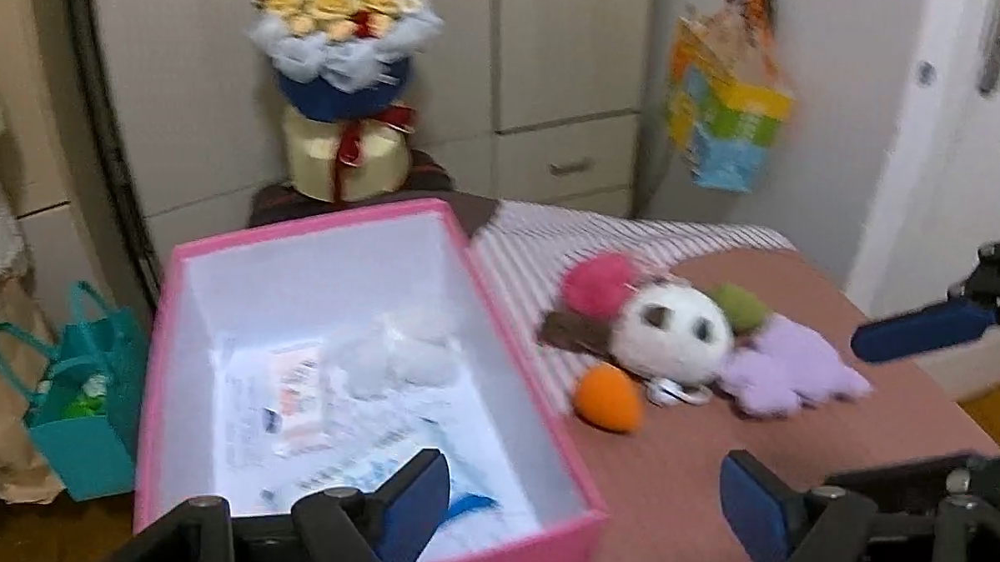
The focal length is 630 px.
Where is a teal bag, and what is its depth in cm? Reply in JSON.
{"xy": [87, 447], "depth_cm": 74.4}
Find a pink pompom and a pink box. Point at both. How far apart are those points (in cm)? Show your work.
Pink pompom: at (596, 285), depth ≈ 47.4 cm
Pink box: at (286, 285), depth ≈ 43.2 cm
Difference across the image ≈ 23.3 cm
Depth difference = 47.4 - 43.2 = 4.2 cm
Distance = sqrt(difference across the image^2 + depth difference^2) = sqrt(23.3^2 + 4.2^2) = 23.7 cm
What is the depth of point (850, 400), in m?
0.47
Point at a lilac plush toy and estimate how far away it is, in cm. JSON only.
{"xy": [786, 368], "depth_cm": 44.8}
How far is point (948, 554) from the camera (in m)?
0.07
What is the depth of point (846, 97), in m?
0.82
